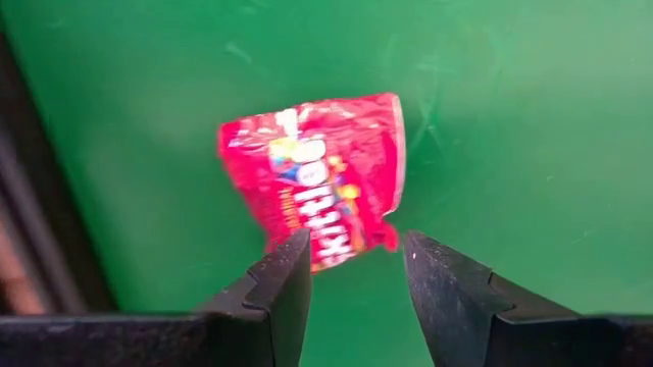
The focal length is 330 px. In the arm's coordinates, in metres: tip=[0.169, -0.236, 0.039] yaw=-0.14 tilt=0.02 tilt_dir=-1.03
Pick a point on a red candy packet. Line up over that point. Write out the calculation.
Red candy packet: pixel (313, 156)
Where the gripper would land: (354, 213)
Error right in the image ≈ -0.016 m
Error up in the image ≈ 0.023 m
Image right, in the arm's axes = (cos(yaw), sin(yaw)) = (cos(-0.14), sin(-0.14)) = (0.990, -0.140)
Image up, in the arm's axes = (-sin(yaw), cos(yaw)) = (0.140, 0.990)
Move = error right * image right + error up * image up = -0.016 * (0.990, -0.140) + 0.023 * (0.140, 0.990) = (-0.013, 0.025) m
Goal = tip + move = (0.169, -0.236) + (-0.013, 0.025) = (0.156, -0.211) m
Length of the move = sqrt((-0.013)^2 + 0.025^2) = 0.028 m
Lined up to begin with (within 0.02 m)? 0.028 >= 0.02, so no
